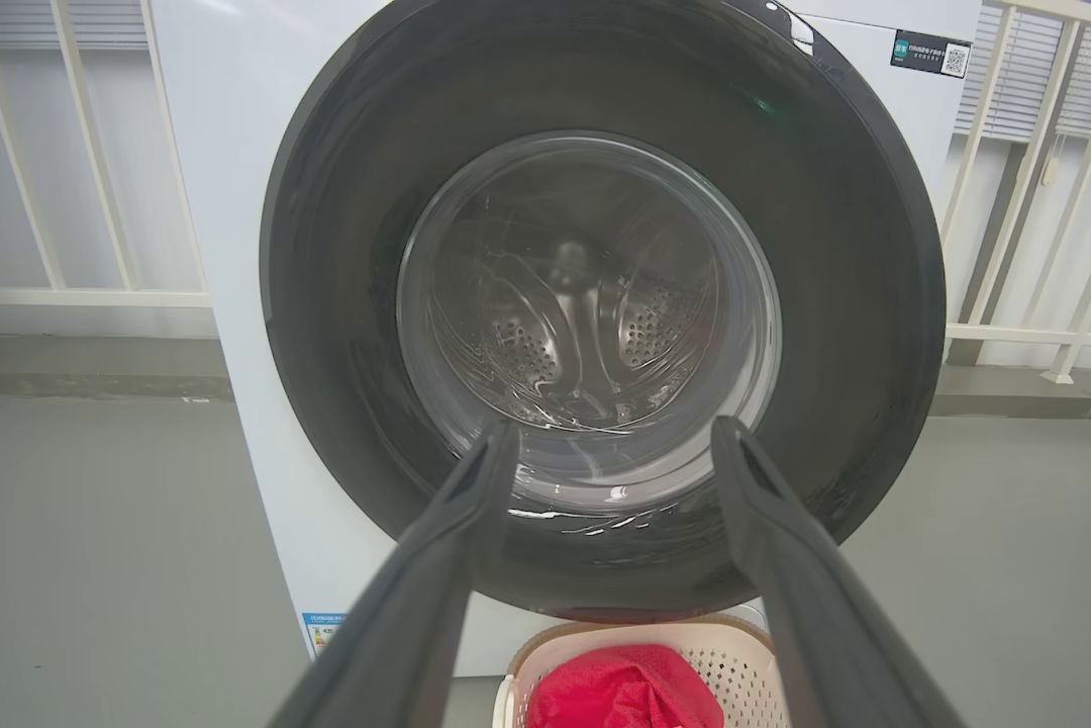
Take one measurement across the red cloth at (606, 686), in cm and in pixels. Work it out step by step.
Actual size ≈ 16.2 cm
Endpoints: (536, 686), (706, 686)
Apparent size = 706 − 536 = 170 px
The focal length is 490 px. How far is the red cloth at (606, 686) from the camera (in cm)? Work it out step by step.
Depth = focal length × actual size / apparent size = 490 × 16.2 / 170 = 46.7 cm
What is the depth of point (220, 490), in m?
0.840
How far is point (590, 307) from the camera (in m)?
0.430
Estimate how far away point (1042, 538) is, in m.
0.887
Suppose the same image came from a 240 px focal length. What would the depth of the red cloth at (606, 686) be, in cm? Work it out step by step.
Depth = focal length × actual size / apparent size = 240 × 16.2 / 170 = 22.9 cm
